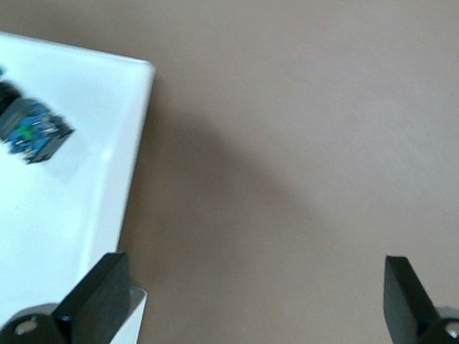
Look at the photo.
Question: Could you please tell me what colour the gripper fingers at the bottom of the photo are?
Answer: Black

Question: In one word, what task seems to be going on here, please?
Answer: Grasping

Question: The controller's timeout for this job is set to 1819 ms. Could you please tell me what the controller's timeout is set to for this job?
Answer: The controller's timeout is set to 1819 ms.

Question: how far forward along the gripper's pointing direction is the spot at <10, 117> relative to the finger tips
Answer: Something like 6.1 inches.

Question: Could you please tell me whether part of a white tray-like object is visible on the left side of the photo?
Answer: Yes, it is.

